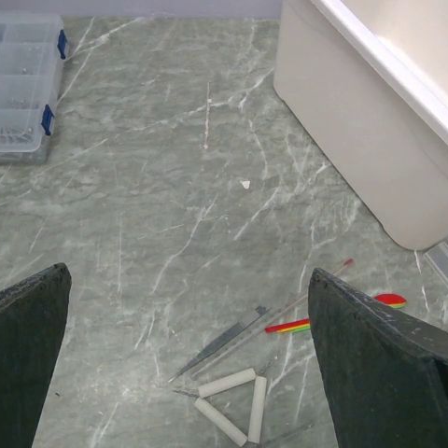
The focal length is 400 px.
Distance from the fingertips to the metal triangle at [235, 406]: 26.5 cm.
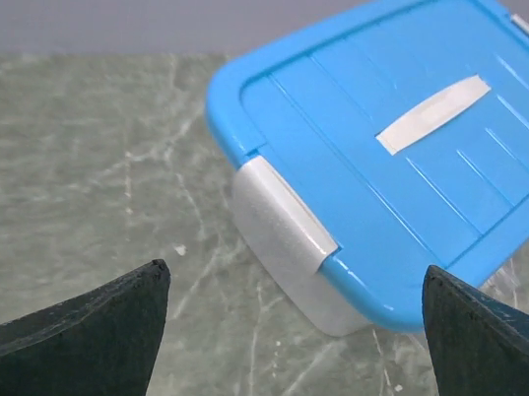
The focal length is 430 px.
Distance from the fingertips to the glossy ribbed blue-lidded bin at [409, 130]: 21.4 cm.
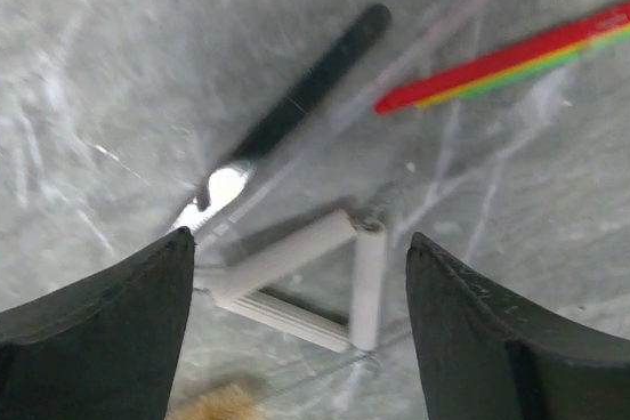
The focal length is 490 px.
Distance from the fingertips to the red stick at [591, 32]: 10.3 cm.
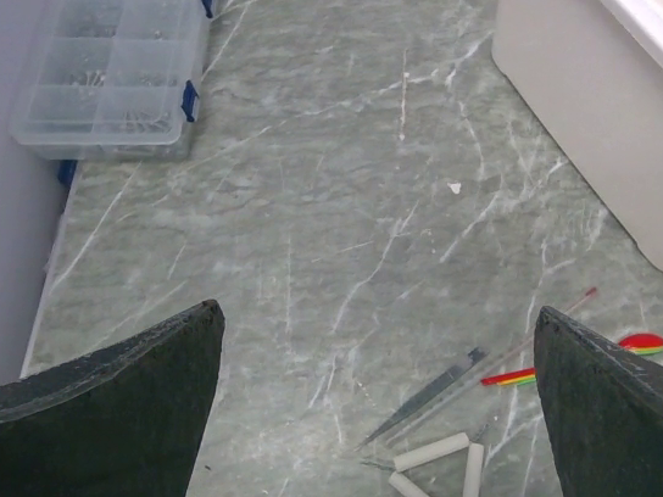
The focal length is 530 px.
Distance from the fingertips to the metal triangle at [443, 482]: 26.0 cm.
